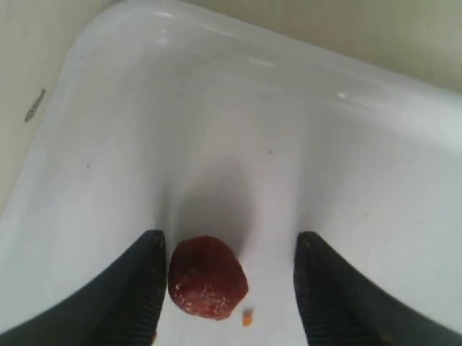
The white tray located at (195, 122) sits 2in from the gripper's fingertips.
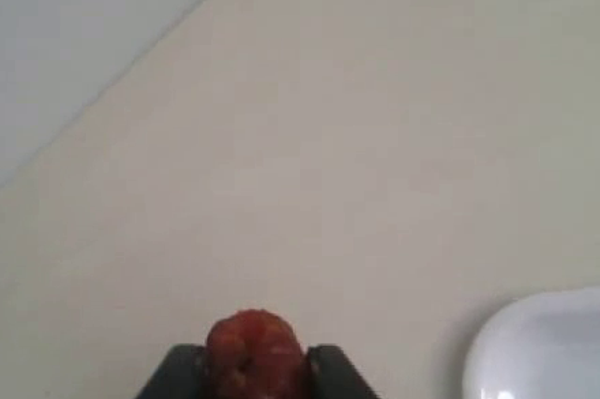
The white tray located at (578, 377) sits 5in from the gripper's fingertips.
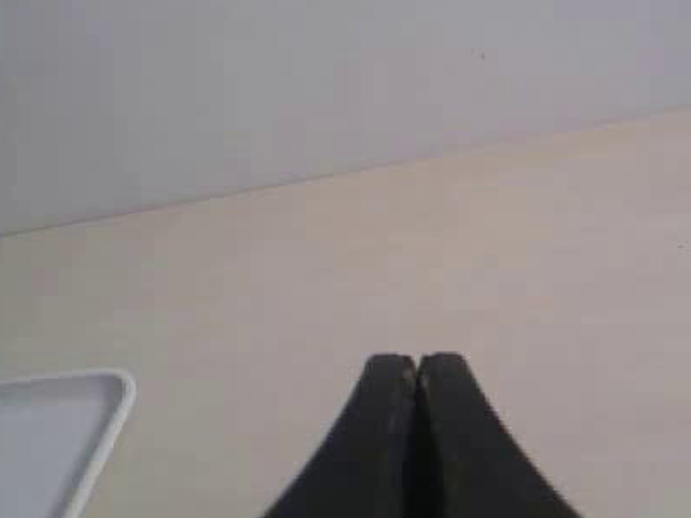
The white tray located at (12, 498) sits 15in from the gripper's fingertips.
